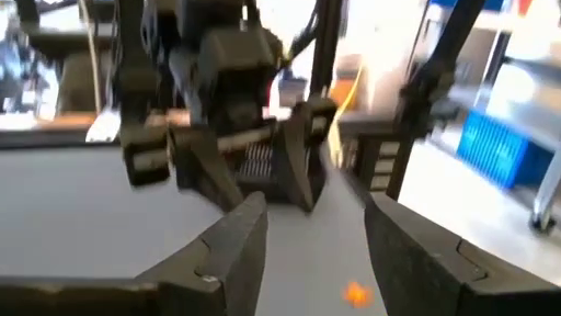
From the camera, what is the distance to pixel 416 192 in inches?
84.65

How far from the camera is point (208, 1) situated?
27.0 centimetres

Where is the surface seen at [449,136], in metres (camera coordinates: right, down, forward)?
(1.406, -0.179, 2.966)

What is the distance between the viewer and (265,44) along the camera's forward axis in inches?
10.25

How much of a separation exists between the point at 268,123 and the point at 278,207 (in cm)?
24.9

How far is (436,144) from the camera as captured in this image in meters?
2.87

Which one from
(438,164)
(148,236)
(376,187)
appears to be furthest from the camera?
(438,164)

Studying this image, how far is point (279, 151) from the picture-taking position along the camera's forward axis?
30.2 centimetres

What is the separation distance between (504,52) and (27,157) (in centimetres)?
310.0

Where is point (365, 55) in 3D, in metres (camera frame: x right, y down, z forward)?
(0.803, -0.973, 3.355)

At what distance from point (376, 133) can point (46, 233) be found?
62.1 cm

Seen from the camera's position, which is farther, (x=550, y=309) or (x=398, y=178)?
(x=398, y=178)

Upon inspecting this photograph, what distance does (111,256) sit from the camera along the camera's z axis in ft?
1.35

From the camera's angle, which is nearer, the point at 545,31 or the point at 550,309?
the point at 550,309

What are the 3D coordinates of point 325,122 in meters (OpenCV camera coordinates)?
(0.042, -0.033, 0.329)

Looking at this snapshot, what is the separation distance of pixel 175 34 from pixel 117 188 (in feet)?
0.97

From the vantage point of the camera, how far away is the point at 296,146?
286 mm

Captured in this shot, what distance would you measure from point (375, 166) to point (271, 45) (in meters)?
0.59

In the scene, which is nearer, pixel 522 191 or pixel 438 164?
pixel 522 191

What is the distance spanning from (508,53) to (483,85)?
372 mm

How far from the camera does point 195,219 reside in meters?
0.48

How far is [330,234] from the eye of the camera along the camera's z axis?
1.584ft

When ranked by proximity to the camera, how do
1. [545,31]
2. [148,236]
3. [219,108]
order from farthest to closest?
1. [545,31]
2. [148,236]
3. [219,108]
